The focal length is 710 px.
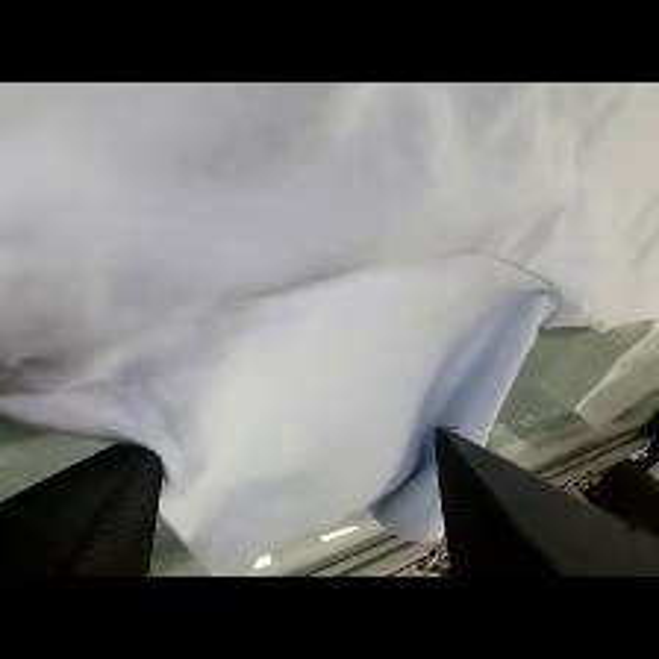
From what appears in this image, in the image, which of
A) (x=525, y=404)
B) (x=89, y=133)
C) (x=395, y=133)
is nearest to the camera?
(x=89, y=133)

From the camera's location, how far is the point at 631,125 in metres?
0.21

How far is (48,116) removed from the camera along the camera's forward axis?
0.10m

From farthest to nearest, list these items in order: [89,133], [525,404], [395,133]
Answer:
[525,404]
[395,133]
[89,133]

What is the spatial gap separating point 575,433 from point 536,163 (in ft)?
0.88

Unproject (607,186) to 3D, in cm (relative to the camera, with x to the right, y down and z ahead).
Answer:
(9.8, -5.0, 23.0)

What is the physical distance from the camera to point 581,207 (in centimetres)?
22.8

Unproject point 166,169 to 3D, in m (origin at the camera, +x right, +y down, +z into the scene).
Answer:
(-0.024, -0.030, 0.123)

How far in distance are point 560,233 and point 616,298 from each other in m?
0.09

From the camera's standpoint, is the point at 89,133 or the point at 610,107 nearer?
the point at 89,133

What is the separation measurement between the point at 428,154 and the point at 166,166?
0.07 m

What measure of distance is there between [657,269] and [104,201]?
0.27 meters

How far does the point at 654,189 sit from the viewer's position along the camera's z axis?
253 mm

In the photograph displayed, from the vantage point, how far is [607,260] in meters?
0.27

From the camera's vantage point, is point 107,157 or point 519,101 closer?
point 107,157

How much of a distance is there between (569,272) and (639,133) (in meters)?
0.05

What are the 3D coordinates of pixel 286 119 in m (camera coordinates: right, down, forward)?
(-0.004, -0.041, 0.131)

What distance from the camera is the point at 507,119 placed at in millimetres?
172

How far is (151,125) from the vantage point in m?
0.12

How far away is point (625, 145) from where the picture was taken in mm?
218

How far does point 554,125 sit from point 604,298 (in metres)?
0.13

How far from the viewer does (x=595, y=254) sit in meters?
0.26

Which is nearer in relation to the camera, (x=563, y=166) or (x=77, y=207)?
(x=77, y=207)
